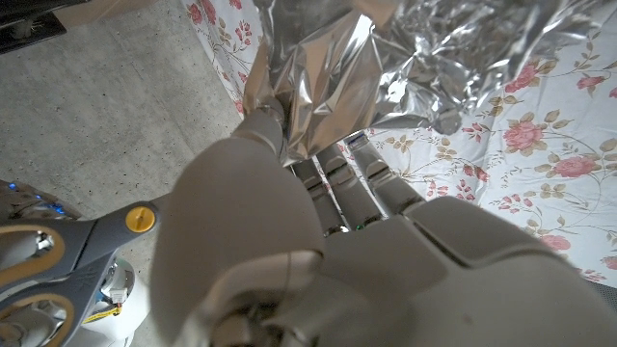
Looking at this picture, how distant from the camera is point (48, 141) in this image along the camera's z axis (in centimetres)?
57.8

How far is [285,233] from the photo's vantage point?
49mm

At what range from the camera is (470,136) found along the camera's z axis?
49.8 cm

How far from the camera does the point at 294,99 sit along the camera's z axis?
0.367 ft

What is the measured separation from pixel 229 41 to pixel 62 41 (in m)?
0.430

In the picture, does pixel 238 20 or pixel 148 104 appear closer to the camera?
pixel 238 20

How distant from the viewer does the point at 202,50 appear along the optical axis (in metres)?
0.877

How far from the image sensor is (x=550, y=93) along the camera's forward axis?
0.381m

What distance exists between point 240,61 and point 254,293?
80.2 centimetres

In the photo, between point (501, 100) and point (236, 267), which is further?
point (501, 100)

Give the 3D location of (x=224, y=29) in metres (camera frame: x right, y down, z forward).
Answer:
(-0.248, -0.427, 0.670)

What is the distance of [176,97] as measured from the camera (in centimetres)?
82.2

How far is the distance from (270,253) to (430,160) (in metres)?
0.655

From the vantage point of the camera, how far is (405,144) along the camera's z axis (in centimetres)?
59.9

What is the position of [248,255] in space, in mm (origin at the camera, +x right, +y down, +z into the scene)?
(-12, 15, 45)

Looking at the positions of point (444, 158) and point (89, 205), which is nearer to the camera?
point (444, 158)

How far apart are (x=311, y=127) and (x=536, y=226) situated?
28.88 inches

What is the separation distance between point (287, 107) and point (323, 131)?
0.023 metres

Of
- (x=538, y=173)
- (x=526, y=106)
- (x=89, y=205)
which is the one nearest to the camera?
(x=526, y=106)

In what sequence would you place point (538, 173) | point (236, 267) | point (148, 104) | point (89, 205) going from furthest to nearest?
1. point (148, 104)
2. point (89, 205)
3. point (538, 173)
4. point (236, 267)

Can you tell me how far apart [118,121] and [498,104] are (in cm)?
102.1

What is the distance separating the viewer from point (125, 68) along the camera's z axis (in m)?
0.691

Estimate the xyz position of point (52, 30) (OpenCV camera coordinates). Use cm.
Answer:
(-39.5, -21.4, 33.9)
